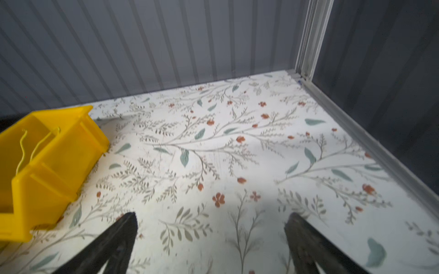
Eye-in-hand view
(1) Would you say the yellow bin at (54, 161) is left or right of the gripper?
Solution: Left.
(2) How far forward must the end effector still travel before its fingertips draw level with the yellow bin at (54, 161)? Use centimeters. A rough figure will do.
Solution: Roughly 10 centimeters.
